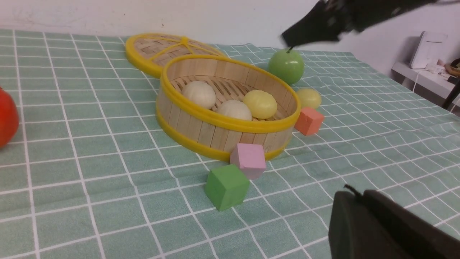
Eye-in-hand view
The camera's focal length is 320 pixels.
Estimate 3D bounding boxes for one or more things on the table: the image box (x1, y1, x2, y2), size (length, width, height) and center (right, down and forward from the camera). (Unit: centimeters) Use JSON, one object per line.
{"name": "green block", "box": [204, 164, 250, 211], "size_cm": [3.5, 3.5, 3.3], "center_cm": [-0.5, 6.8, 36.7]}

